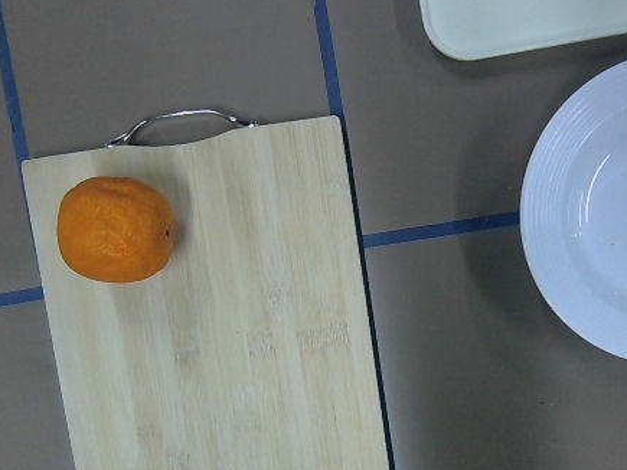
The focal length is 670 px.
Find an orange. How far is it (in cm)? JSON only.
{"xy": [116, 229], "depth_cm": 44.1}
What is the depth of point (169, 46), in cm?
49.8
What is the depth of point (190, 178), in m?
0.502
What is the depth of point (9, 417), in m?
0.526
